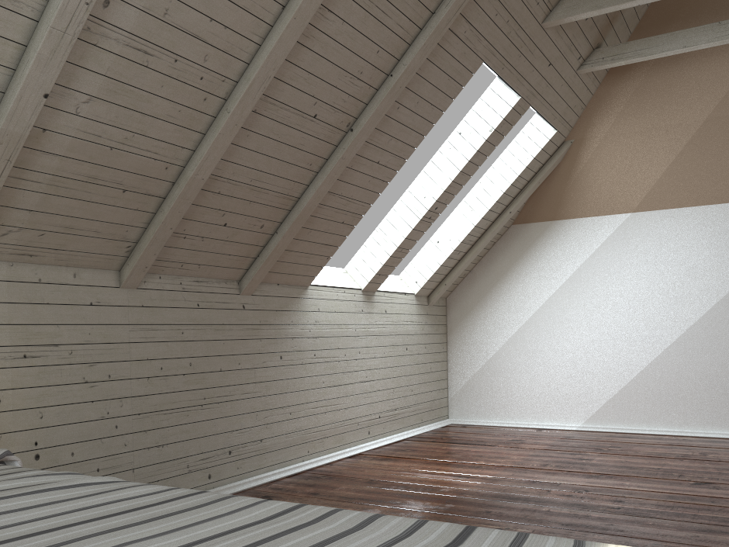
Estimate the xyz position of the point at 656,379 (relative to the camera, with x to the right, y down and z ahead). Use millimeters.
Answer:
(1698, 611, 3904)

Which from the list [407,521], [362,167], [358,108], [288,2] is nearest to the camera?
[407,521]

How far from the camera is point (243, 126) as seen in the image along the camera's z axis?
2213 mm

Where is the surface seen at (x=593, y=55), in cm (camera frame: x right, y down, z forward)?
(110, -104, 342)

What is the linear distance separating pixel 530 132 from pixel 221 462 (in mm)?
2474

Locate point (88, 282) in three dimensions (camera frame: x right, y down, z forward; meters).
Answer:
(-0.88, 0.03, 2.19)

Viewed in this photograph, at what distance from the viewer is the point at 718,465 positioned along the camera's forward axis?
294 centimetres

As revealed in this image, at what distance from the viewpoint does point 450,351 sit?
4574 millimetres

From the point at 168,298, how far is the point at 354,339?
1293mm

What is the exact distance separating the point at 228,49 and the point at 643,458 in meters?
2.56

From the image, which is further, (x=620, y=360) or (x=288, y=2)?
(x=620, y=360)

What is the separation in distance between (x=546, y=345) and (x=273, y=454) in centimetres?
207

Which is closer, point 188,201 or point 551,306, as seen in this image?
point 188,201

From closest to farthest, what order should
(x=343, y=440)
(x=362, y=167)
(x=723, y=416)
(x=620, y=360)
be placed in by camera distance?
(x=362, y=167), (x=343, y=440), (x=723, y=416), (x=620, y=360)

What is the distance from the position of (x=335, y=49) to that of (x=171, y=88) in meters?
0.57

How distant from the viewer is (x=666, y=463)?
302 cm

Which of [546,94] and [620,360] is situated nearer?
[546,94]

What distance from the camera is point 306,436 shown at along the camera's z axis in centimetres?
313

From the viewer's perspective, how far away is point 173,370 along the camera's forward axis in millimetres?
2458

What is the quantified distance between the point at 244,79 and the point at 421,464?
6.28 ft

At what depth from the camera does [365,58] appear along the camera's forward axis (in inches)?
93.4

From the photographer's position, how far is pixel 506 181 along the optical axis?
3.95 metres

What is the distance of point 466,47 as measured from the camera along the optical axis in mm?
2710
